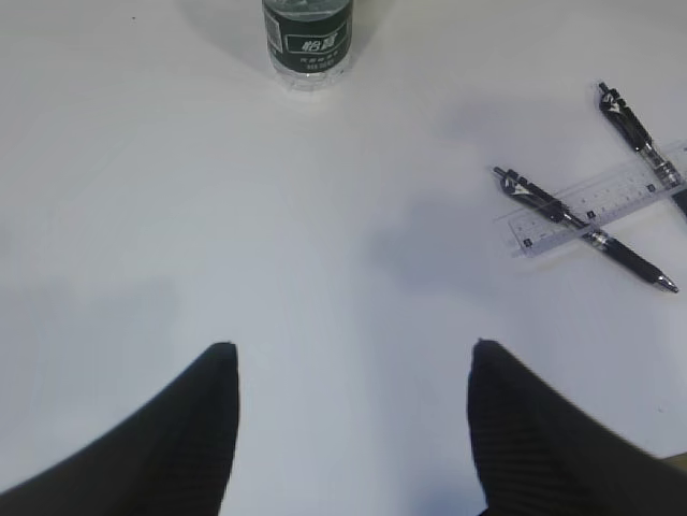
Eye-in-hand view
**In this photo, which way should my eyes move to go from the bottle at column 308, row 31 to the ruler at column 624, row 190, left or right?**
Right.

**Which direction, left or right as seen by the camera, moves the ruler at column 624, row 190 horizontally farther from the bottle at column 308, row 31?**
Right.

